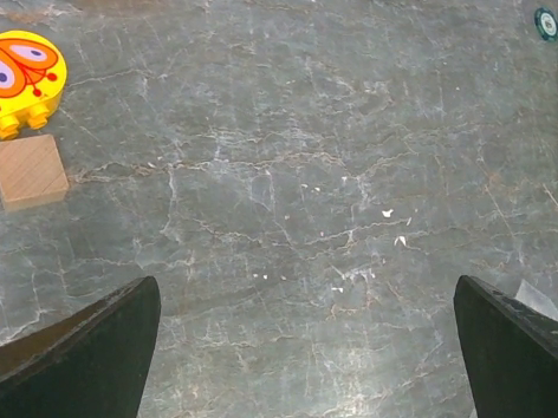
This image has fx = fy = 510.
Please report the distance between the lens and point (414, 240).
Its depth is about 40.8 cm.
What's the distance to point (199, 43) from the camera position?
The depth is 35.3 cm.
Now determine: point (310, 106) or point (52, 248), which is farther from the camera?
Probably point (310, 106).
